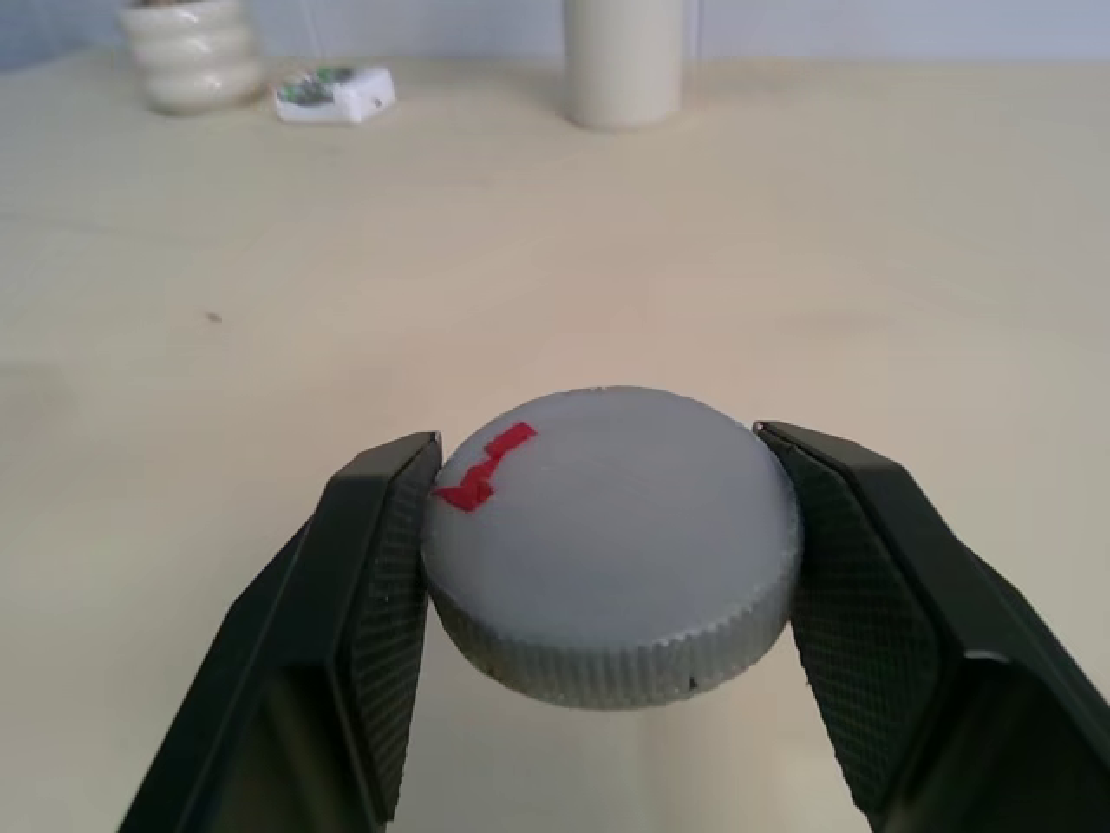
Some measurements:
- the lid measured width: 0.044 meters
